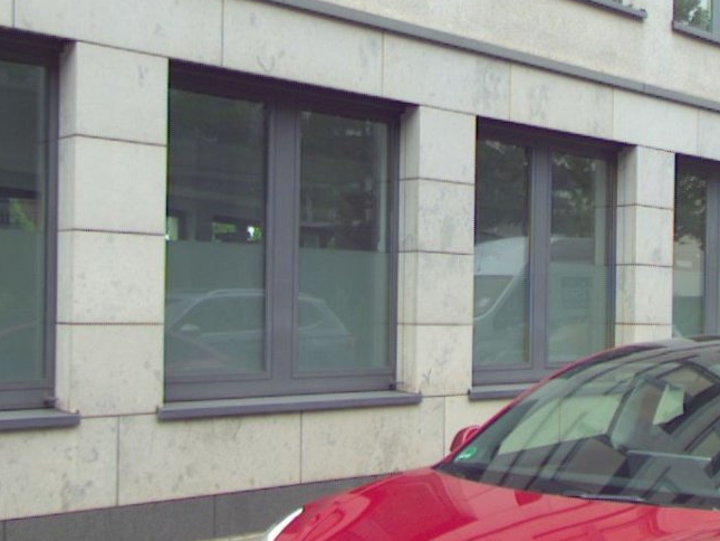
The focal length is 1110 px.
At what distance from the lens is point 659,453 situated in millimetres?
5224

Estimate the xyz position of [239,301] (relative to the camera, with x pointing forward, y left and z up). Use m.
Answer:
(7.08, 0.78, -0.19)

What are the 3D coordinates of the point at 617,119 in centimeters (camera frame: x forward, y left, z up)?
(947, -217, 122)

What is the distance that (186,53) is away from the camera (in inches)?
257

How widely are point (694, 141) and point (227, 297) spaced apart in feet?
17.3

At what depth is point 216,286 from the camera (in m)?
6.90

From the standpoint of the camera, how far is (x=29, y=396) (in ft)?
19.7

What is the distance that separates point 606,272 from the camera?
9932 millimetres

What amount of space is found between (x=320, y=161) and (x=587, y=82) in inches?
146

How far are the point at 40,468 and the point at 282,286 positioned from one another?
2.06 meters

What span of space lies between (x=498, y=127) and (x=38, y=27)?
13.1 feet

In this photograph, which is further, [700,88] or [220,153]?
[220,153]

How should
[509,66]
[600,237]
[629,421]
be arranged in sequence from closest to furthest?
[629,421] < [509,66] < [600,237]

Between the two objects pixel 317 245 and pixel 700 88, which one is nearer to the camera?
pixel 317 245

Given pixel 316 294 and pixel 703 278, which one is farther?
pixel 703 278

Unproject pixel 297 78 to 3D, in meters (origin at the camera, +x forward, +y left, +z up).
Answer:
(7.29, 0.42, 1.20)

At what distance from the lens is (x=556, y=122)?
8935 mm

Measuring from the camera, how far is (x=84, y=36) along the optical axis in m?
6.10

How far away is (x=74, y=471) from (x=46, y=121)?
1.87 metres

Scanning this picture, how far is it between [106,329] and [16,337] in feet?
1.62

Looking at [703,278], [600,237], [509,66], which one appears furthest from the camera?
[703,278]

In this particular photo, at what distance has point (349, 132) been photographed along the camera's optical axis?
420 inches

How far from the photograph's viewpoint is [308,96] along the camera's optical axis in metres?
7.42
